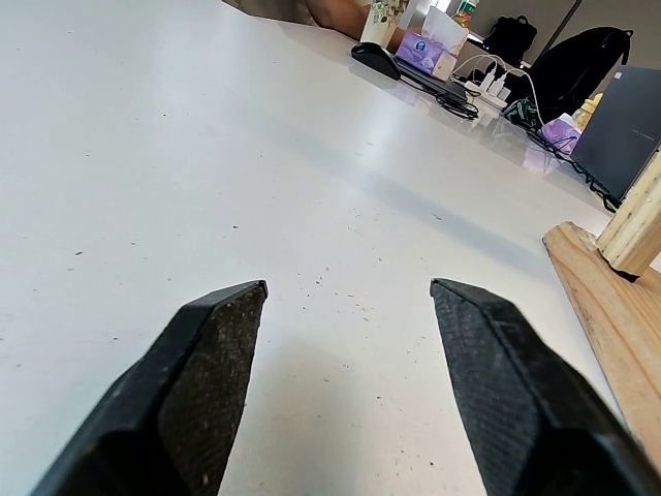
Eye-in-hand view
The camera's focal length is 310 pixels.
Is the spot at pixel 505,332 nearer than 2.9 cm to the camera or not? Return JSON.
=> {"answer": false}
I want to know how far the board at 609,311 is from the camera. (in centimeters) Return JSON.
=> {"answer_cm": 18.6}
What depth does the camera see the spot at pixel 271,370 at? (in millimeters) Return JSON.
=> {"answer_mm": 100}
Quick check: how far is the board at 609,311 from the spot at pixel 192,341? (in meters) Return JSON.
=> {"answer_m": 0.226}
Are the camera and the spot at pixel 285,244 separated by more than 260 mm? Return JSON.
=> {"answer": false}
